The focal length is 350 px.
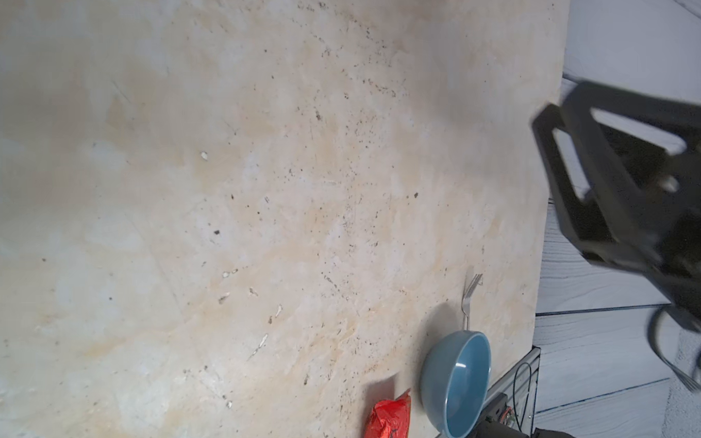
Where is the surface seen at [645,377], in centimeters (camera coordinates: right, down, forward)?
(53.0, 27.1, 63.2)

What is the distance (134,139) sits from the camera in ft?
0.541

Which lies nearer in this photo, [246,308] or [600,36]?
[246,308]

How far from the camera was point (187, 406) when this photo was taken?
0.183 metres

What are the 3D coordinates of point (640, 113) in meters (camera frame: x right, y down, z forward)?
(0.131, -0.043, 0.174)

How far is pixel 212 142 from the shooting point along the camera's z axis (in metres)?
0.194

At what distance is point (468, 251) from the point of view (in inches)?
17.52

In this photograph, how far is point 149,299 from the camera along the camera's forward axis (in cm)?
16.9

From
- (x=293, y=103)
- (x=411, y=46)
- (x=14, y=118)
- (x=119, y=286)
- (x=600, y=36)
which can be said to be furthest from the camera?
(x=600, y=36)

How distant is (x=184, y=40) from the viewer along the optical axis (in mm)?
183

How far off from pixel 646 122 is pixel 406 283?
21.4cm

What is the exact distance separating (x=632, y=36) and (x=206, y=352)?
0.781 m

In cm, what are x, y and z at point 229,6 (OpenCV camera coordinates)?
(-6.7, -10.7, 20.1)

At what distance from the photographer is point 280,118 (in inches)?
8.98

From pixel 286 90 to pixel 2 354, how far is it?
0.633 feet

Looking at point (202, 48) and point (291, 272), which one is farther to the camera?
point (291, 272)

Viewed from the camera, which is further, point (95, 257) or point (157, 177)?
point (157, 177)

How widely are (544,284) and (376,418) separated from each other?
56.0 centimetres

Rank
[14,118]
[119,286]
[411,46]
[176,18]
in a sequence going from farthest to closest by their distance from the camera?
1. [411,46]
2. [176,18]
3. [119,286]
4. [14,118]

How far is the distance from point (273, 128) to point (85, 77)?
3.88 inches

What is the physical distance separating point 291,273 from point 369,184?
0.338 ft

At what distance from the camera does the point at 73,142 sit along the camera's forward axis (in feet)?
0.483

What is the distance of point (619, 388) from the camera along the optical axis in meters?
0.653
